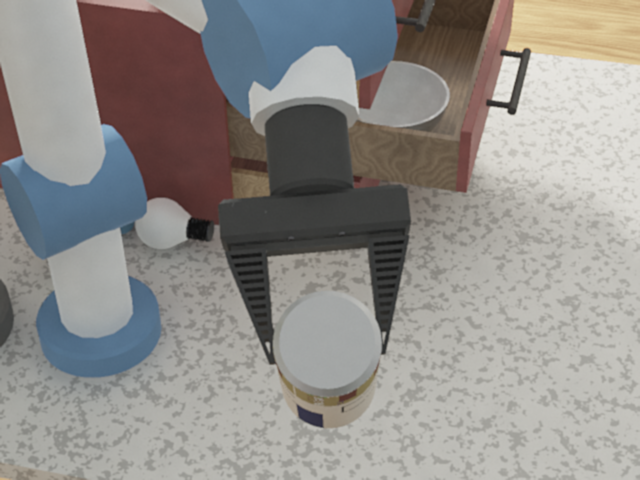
In three-dimensional space, how far apart are the bulb near (171, 225) and the can near (327, 358)?
[A] 0.4 meters
[B] 0.7 meters
Answer: [B] 0.7 meters
closest to cam between the bulb near (171, 225) and the can near (327, 358)?
[A] the bulb
[B] the can
Answer: [B] the can
Which lies at the greater depth: the spot at (153, 54) or the spot at (611, 14)?
[A] the spot at (611, 14)
[B] the spot at (153, 54)
Answer: [A] the spot at (611, 14)
Along the viewing direction, how far away is the spot at (32, 121)?
[A] 5.1 meters
[B] 11.3 meters
[C] 2.4 meters
[D] 1.1 meters
Answer: [D] 1.1 meters
